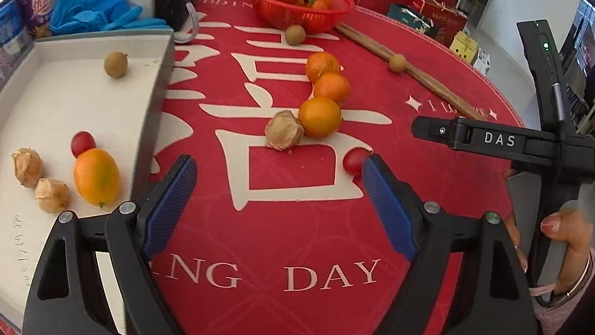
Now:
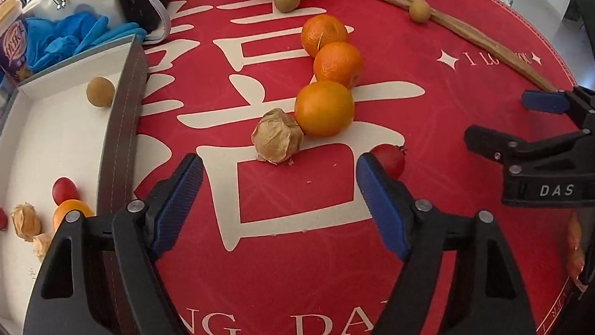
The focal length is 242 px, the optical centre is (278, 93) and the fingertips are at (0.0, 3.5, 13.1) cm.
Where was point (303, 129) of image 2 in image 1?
[304, 128]
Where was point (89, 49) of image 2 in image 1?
[119, 30]
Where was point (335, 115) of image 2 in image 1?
[330, 123]
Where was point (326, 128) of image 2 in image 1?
[322, 131]
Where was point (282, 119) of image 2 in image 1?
[292, 117]
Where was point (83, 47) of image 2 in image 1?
[113, 27]
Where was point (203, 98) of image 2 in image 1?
[221, 95]
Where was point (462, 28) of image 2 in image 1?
[430, 82]
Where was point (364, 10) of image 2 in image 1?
[353, 55]
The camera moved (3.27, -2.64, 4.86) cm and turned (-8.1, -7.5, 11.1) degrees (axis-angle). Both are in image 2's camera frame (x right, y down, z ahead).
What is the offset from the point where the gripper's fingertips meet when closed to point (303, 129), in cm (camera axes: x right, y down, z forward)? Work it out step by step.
Match in image 1: (304, 128)
Lens distortion: small
Without the rotation = (304, 128) rotated by (8.1, 7.5, -11.1) degrees = (339, 85)
Shift in y = 85 - 129 = -44 px
Pixels from centre = 85 - 93 = -8 px
Depth = (focal length · move down - pixels from centre · move ahead) / shift = (242 · (-2.64) - (-8) · 4.86) / (-44) = (-638.88 - (-38.88)) / (-44) = -600 / (-44) = 13.6 cm
Right of the camera = (x - centre x) · depth / focal length = (303 - 278) · 13.6 / 242 = 1.4 cm
Down from the camera = (y - centre y) · depth / focal length = (129 - 93) · 13.6 / 242 = 2.0 cm
Offset = (right, down, depth) - fingertips = (1.4, 2.0, 13.6) - (0.0, 3.5, 13.1) = (1.4, -1.5, 0.5) cm
Would closing now pinch that exact spot? maybe
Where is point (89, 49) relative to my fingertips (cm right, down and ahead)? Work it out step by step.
Match in image 1: (119, 30)
Lens distortion: too large to triangulate
Depth by eye ≈ 17.7 cm
Right of the camera ≈ -18.2 cm
Down from the camera ≈ -4.3 cm
Offset = (right, down, depth) - fingertips = (-18.2, -4.3, 17.7) - (0.0, 3.5, 13.1) = (-18.2, -7.8, 4.6) cm
Would closing now pinch that exact spot? no
